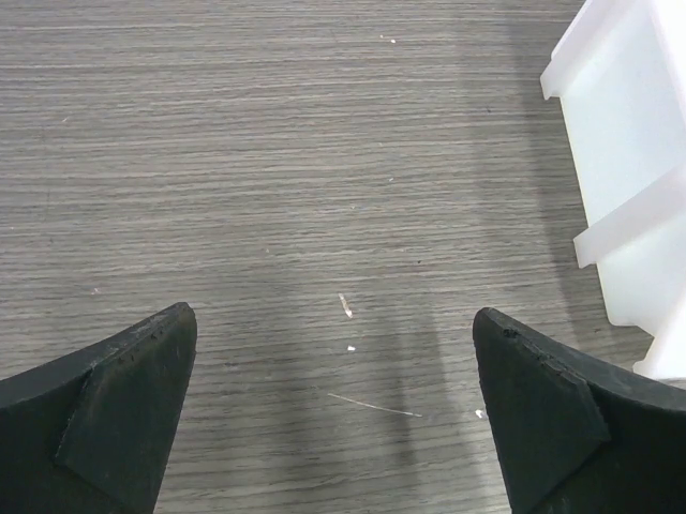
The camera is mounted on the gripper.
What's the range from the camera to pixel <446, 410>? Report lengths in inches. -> 7.0 inches
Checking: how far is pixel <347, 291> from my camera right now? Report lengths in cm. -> 19.3 centimeters
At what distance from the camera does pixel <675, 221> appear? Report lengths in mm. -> 154 millimeters
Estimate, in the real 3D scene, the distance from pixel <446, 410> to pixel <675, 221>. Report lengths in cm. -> 10.4 centimeters
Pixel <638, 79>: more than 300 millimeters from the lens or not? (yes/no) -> No
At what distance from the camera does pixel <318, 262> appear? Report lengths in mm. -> 197 millimeters
